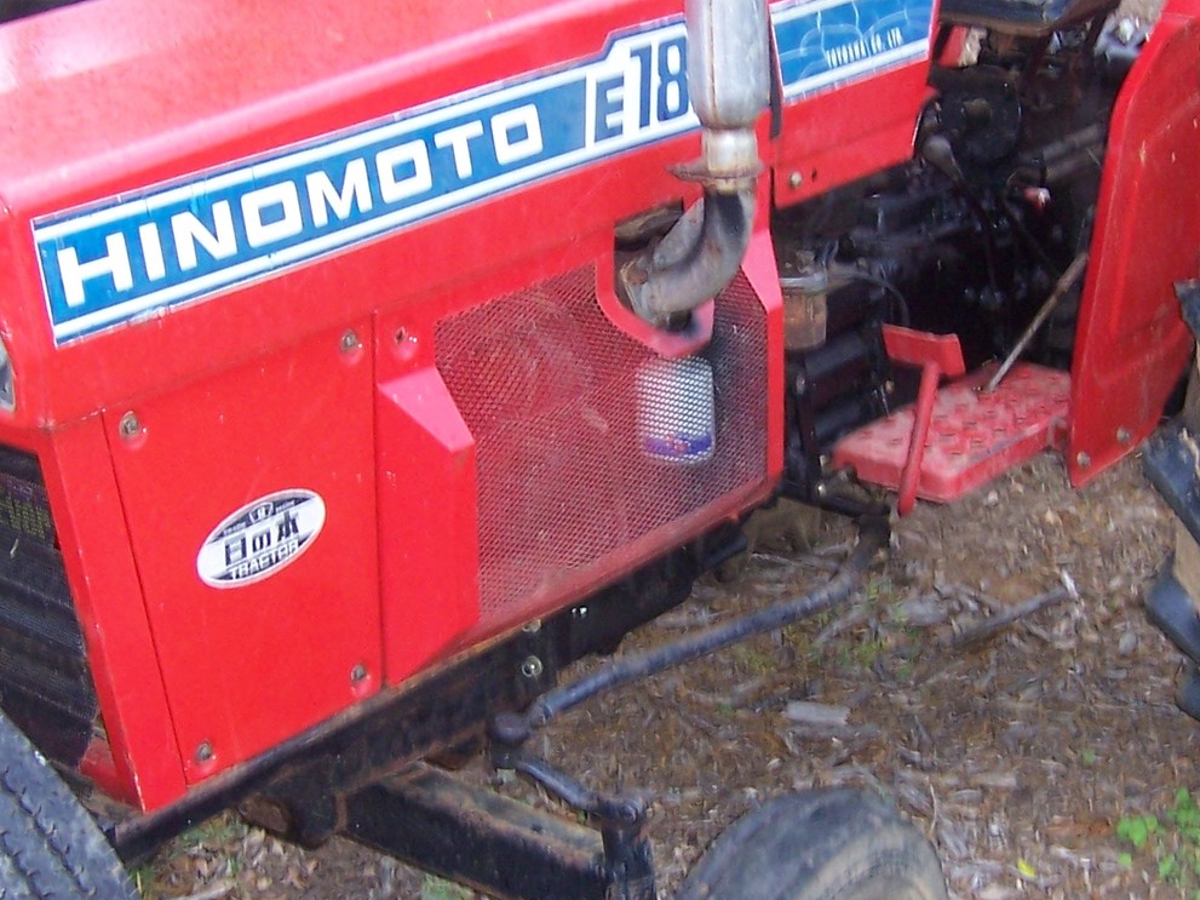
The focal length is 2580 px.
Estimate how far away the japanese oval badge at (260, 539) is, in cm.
216.7
